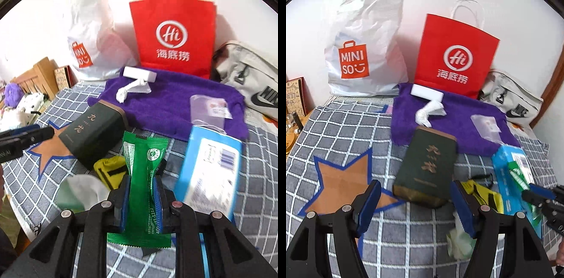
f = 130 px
Question: In this picture, how far from the camera is point (417, 154) in centimetres? Roughly is fine. Just the number.
Answer: 19

Question: Camera-wise, the dark green box located at (426, 164) or the red paper bag located at (454, 57), which is closer?
Answer: dark green box

Question: Depth to the twisted white tissue located at (428, 112), please. Use centimetres. Roughly is fine. Just the number.
Answer: 30

Question: Could you tell me how far apart the purple towel located at (460, 120) and the twisted white tissue located at (428, 112) really are in centimetres? Roughly is fine. Just the number.
Answer: 12

Question: Looking at this photo, what's the depth of the brown star located at (343, 182) in centimetres? Roughly is fine. Just the number.
Answer: 19

Question: depth from camera for the grey checked cloth located at (343, 132)
Use centimetres. Roughly is fine. Just the number.
Answer: 26

